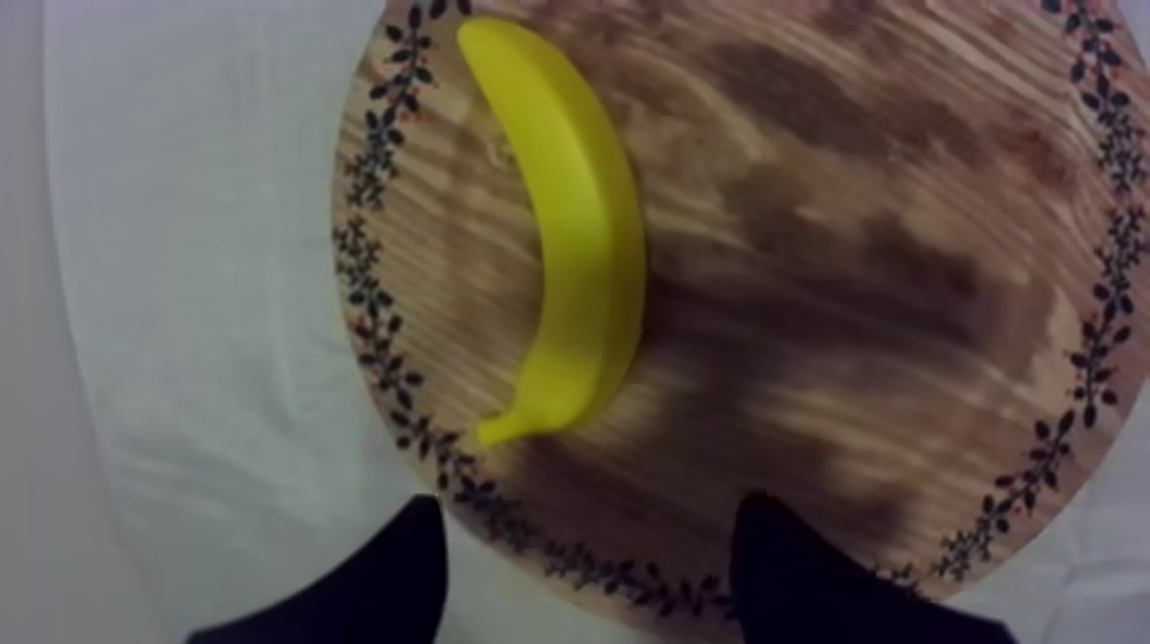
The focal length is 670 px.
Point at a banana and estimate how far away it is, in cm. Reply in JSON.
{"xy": [548, 110], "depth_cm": 20.4}
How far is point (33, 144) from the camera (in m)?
0.31
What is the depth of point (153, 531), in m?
0.38
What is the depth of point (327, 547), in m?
0.35
